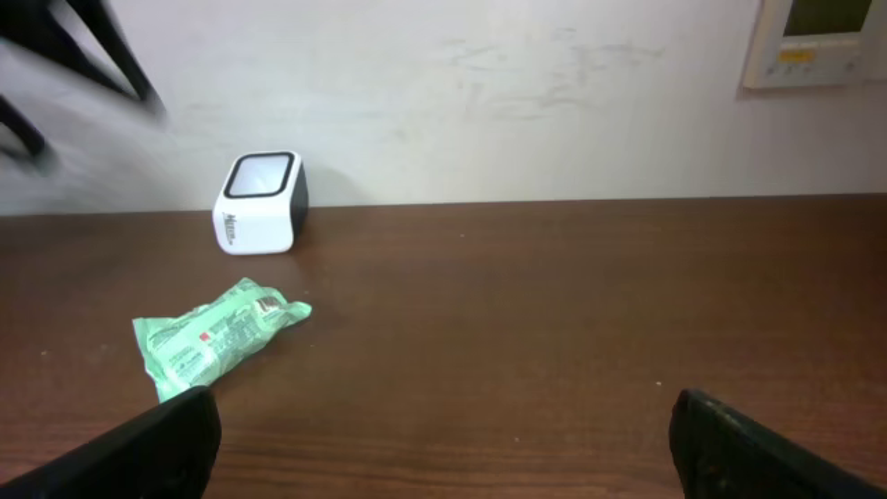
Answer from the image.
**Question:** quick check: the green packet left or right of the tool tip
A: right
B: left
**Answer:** B

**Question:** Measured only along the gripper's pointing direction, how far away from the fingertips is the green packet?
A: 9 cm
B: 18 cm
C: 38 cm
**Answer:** B

